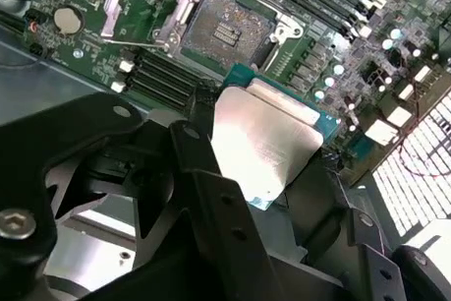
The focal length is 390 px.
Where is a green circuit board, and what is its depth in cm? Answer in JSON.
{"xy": [304, 7], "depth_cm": 29.4}
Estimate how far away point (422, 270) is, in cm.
10.5
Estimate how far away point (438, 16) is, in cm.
29.7
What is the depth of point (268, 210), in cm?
32.6
